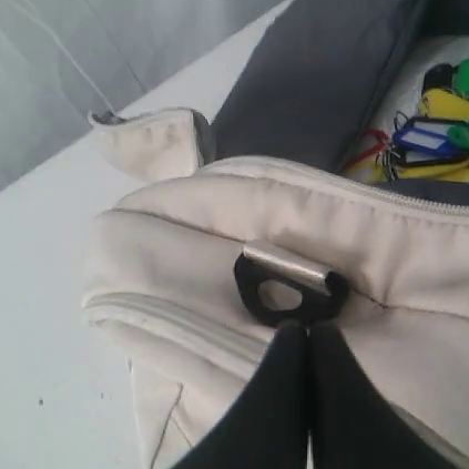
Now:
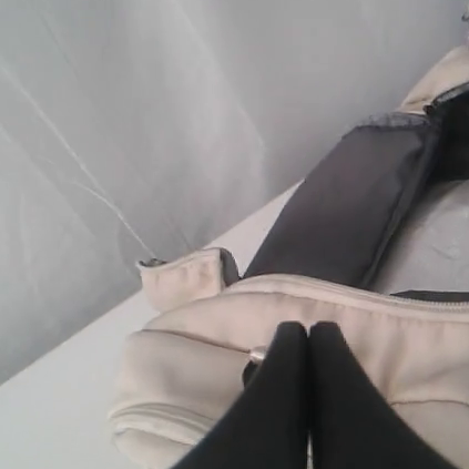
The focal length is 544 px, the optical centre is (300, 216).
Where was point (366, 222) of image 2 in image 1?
[350, 81]
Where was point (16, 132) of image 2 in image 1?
out of view
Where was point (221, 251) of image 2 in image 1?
[193, 114]
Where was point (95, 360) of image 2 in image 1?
[47, 205]
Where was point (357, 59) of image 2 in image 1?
out of view
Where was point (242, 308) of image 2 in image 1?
[230, 193]
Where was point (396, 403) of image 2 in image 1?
[401, 308]
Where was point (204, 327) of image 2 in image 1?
[185, 209]
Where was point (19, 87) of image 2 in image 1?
out of view
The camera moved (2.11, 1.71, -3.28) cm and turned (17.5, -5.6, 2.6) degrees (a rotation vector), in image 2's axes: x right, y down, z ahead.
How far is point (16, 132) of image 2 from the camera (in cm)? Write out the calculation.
Same point in image 1: out of view, so can't triangulate
Estimated depth ≈ 60.2 cm
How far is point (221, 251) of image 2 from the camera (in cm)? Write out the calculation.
Same point in image 1: (193, 114)
Lens distortion: small
Corrected for the turn = (193, 114) rotated by (-17.5, 5.6, -2.6) degrees = (248, 286)
Parallax in y = 286 - 251 = 35 px
Pixels from centre = 286 - 216 = 70 px
Depth = (focal length * move down - pixels from centre * move ahead) / parallax = (544 * 1.71 - 70 * (-3.28)) / 35 = (930.24 - (-229.6)) / 35 = 1159.84 / 35 = 33.1 cm
